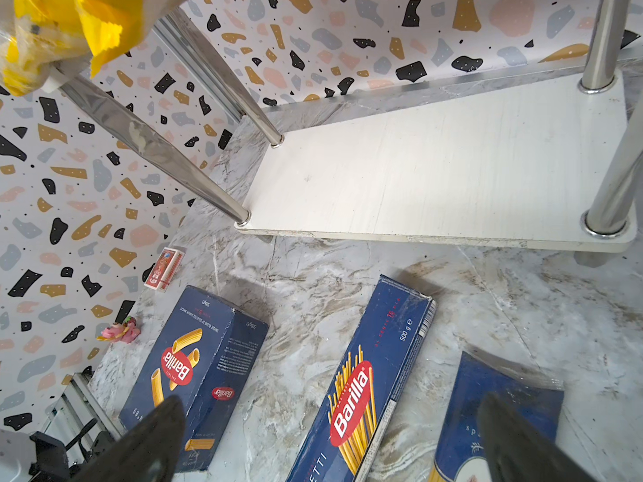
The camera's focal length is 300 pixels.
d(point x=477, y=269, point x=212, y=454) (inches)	16
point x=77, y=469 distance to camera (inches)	19
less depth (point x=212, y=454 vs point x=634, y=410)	point x=634, y=410
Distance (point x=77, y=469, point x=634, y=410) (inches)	28
